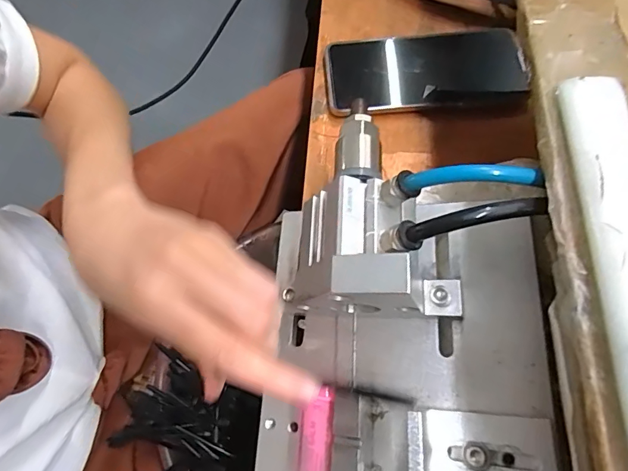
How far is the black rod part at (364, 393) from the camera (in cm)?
18.4
